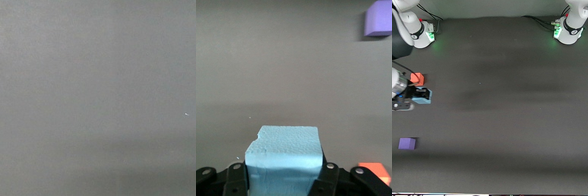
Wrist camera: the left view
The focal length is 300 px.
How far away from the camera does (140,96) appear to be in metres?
0.579

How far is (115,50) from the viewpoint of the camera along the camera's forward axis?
0.568 metres

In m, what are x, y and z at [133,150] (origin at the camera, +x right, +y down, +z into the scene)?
(0.070, 0.106, 0.589)

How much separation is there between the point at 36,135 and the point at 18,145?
0.138ft

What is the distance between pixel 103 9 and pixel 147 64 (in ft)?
0.426

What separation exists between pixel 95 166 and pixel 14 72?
244mm

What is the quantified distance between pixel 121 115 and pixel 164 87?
98 mm

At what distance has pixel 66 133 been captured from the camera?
57.6cm

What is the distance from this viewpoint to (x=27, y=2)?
54.8 centimetres

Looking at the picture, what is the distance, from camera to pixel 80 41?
0.561m

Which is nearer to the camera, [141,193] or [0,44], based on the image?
[0,44]

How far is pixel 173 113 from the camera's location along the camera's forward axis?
23.12 inches

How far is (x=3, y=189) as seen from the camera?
1.895 feet

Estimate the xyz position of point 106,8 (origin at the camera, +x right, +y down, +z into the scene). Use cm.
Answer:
(1.4, -16.5, 55.9)

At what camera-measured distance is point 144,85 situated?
57.8cm

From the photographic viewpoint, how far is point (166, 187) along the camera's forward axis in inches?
23.66

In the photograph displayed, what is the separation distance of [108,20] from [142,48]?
0.082 m

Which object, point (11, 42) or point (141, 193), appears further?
point (141, 193)

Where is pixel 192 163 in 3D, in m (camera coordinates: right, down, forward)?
(0.190, 0.133, 0.600)

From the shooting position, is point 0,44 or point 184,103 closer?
point 0,44

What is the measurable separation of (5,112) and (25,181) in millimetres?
146
